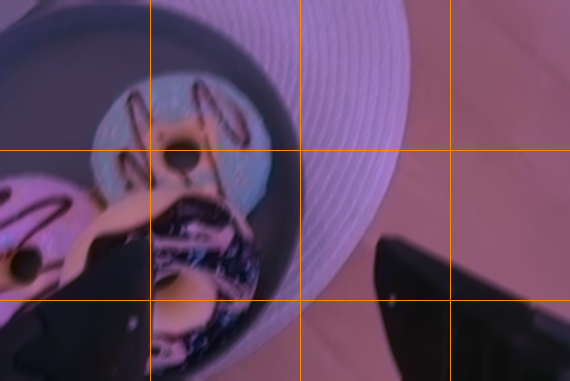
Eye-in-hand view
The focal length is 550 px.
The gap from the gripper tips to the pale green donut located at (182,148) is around 15.2 cm.
